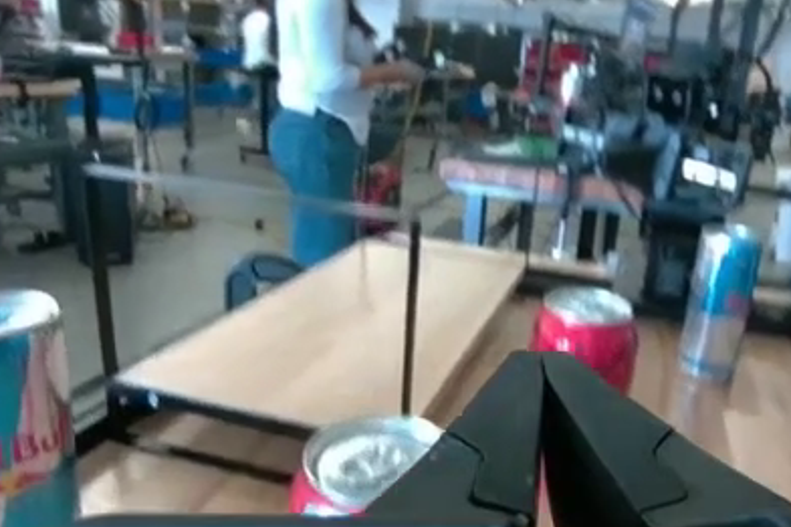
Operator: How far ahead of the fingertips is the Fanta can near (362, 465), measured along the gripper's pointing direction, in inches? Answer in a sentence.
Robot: The forward distance from the fingertips along the tool axis to the Fanta can near (362, 465) is 3.5 inches.
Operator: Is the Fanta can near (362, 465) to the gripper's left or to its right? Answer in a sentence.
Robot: To bring the tool in line with the Fanta can near (362, 465), nudge it left.
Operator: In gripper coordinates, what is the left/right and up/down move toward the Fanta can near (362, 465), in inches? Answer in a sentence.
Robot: To line the gripper up with the Fanta can near (362, 465) in its own frame, it should move 2.0 inches to the left and 3.3 inches down.
